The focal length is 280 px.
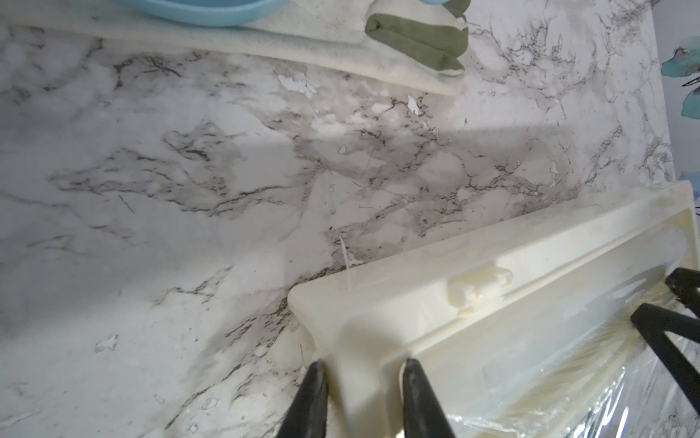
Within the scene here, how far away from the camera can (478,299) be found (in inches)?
4.55

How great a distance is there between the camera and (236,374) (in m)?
0.139

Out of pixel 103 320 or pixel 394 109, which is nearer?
pixel 103 320

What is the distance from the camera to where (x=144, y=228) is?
0.124 meters

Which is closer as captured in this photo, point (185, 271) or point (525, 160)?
point (185, 271)

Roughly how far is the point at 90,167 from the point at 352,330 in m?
0.122

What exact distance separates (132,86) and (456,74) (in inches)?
7.54

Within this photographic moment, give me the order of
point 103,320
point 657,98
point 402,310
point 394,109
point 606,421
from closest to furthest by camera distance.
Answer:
1. point 402,310
2. point 103,320
3. point 394,109
4. point 606,421
5. point 657,98

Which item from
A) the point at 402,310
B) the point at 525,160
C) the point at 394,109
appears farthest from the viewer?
the point at 525,160

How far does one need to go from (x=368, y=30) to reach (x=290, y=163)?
8.8 cm

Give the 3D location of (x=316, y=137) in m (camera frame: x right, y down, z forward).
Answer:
(-0.018, -0.043, 0.160)

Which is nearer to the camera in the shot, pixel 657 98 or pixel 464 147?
pixel 464 147

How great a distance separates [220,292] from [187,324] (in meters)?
0.018

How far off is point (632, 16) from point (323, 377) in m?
0.567

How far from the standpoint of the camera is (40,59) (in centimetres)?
11.1

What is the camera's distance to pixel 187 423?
13.0 centimetres

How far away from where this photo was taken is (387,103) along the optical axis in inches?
7.14

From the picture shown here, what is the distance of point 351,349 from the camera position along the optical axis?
0.282 feet

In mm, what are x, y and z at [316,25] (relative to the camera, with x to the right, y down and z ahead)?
(-18, -99, 152)

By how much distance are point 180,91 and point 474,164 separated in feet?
0.647

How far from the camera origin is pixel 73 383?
0.114 meters

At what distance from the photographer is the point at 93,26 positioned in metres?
0.114

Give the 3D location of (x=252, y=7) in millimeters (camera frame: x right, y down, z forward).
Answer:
(-42, -87, 123)
